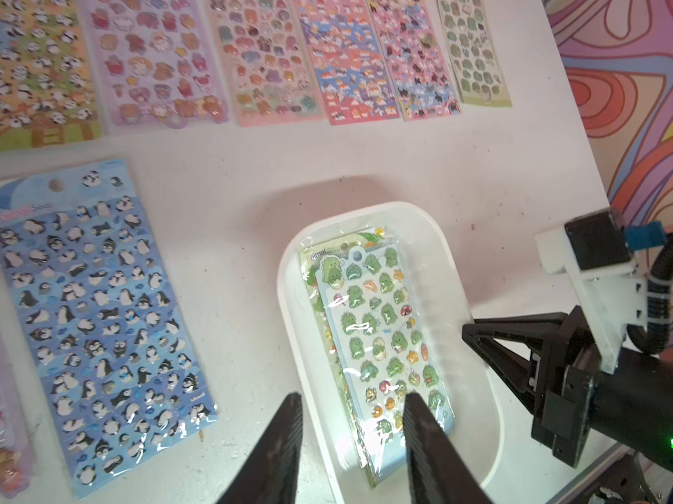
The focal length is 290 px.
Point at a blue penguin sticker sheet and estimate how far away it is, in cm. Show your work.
Position in the image: (64, 223)
Endpoints: (45, 173), (148, 458)
Size in pixels = √((148 − 45)² + (458 − 173)²) = 303 px
True size ≈ 22.1 cm
Depth = focal length × true size ÷ size in pixels = 290 × 22.1 ÷ 303 = 21.2 cm
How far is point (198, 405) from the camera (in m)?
0.236
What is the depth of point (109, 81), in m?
0.254
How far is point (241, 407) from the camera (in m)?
0.248
